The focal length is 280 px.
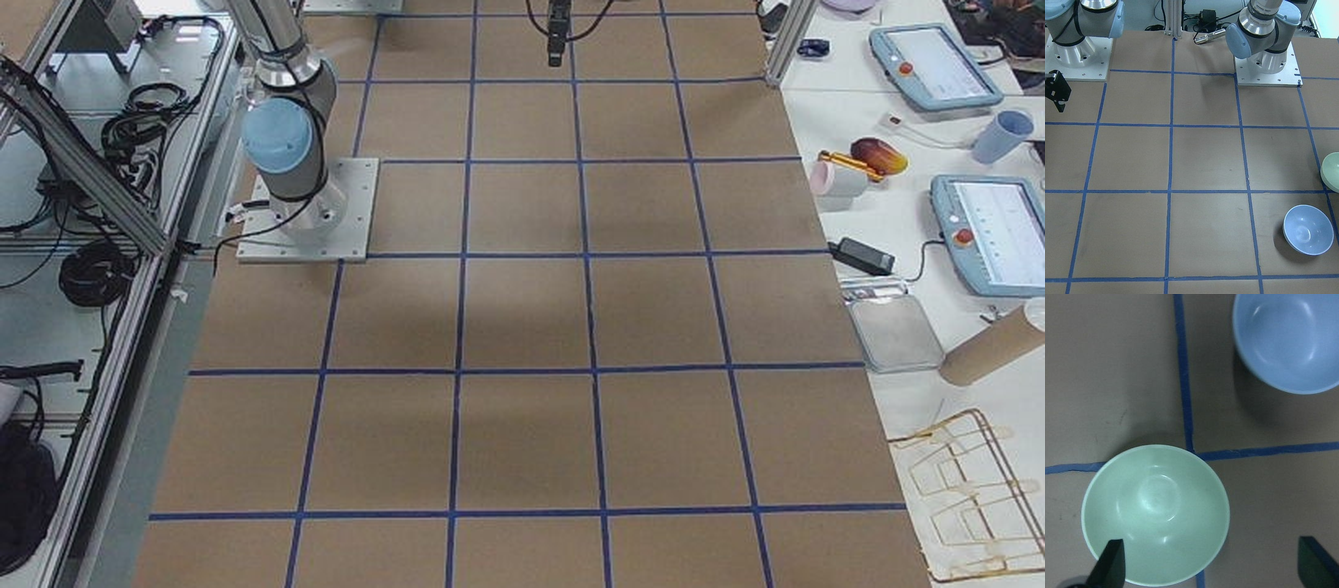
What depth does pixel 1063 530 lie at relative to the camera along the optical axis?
31.3 cm

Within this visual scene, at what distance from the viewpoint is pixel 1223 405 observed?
0.320 metres

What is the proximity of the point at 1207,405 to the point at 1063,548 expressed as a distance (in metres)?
0.227

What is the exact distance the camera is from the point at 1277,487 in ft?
1.107

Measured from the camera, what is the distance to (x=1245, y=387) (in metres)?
0.320

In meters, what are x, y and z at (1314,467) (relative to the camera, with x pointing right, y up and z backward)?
(0.146, -0.032, -0.341)

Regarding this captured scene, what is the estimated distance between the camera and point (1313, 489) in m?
0.344

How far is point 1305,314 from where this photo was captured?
0.304 meters

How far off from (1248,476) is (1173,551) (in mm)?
119

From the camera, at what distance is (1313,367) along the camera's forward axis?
0.985ft

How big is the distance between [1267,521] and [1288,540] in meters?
0.037

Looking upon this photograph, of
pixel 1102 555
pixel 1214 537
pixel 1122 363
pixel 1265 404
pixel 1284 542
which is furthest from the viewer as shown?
pixel 1284 542

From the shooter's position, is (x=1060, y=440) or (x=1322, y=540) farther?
(x=1322, y=540)

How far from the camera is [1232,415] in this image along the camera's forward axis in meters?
0.322

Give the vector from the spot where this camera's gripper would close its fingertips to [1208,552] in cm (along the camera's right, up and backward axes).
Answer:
(0.6, -5.2, -11.8)

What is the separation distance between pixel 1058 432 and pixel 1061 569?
15.4cm

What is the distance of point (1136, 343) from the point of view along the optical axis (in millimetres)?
302

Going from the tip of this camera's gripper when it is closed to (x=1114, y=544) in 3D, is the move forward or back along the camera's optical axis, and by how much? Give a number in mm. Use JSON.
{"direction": "back", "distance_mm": 24}

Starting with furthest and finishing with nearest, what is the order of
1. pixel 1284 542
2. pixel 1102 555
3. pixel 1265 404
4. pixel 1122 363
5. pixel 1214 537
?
pixel 1284 542
pixel 1265 404
pixel 1122 363
pixel 1214 537
pixel 1102 555

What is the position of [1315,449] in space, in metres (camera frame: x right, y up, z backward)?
(0.146, -0.010, -0.338)

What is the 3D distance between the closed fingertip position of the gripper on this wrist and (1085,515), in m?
0.146

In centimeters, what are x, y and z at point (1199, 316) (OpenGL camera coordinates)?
(0.8, 13.4, -30.6)

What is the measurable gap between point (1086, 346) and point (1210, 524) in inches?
8.85

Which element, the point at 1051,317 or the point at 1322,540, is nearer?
the point at 1051,317

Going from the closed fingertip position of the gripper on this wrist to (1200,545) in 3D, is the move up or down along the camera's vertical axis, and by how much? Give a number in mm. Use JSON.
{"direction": "down", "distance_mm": 48}

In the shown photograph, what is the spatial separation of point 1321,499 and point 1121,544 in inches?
11.16

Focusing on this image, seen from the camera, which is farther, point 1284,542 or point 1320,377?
point 1284,542
